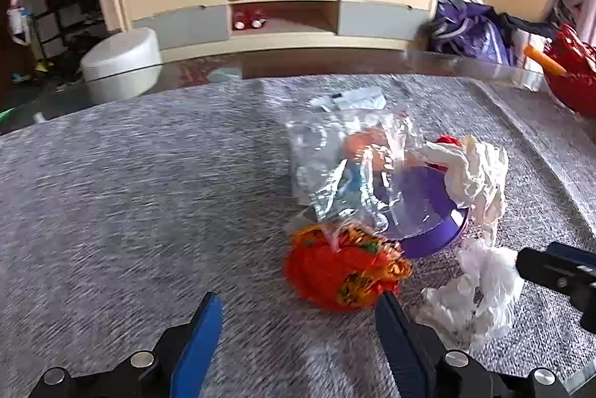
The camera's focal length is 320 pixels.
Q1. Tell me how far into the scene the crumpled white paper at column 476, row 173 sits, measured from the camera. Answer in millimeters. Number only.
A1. 174

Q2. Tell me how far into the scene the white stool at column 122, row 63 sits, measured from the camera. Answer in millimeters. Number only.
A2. 891

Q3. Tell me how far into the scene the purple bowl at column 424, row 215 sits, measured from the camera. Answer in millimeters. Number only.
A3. 184

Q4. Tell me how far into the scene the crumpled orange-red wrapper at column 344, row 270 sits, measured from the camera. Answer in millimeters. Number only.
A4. 172

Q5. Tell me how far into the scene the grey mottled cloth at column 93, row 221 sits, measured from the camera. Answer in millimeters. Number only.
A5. 226

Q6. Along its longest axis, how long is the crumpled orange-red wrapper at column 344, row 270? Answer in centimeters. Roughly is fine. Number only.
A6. 8

